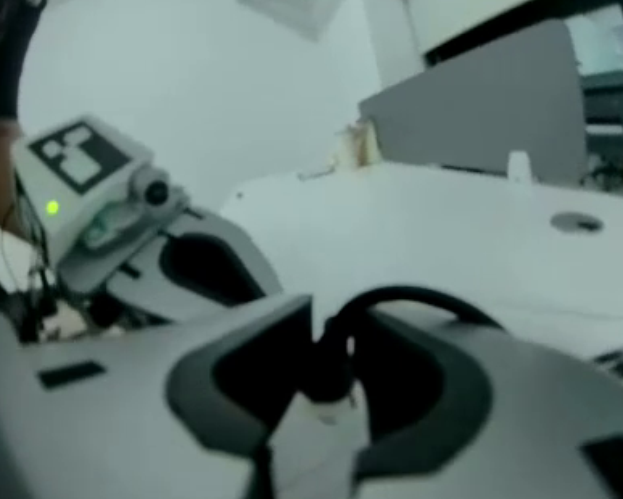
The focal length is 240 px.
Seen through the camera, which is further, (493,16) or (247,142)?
(247,142)

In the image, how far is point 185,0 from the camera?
40.81 inches

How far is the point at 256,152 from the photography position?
5.049 ft

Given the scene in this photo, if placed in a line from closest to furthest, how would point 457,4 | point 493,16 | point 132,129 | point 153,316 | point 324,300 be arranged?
point 153,316 < point 324,300 < point 493,16 < point 457,4 < point 132,129

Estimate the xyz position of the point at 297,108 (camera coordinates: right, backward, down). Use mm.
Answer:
(-113, -1460, -944)

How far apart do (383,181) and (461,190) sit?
0.745 ft

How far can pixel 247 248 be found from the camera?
0.557 ft

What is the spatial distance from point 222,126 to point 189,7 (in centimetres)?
93.8

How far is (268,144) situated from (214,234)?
154.5cm

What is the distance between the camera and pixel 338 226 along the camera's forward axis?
15.22 inches

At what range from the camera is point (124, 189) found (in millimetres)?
129

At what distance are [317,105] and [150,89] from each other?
46.62 inches

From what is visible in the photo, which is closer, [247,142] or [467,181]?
[467,181]

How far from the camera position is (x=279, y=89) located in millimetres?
1395

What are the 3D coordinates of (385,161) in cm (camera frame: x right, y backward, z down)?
(27.0, -81.5, -31.2)

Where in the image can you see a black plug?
(327, 366)

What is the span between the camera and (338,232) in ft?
1.20

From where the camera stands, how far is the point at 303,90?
1417 millimetres
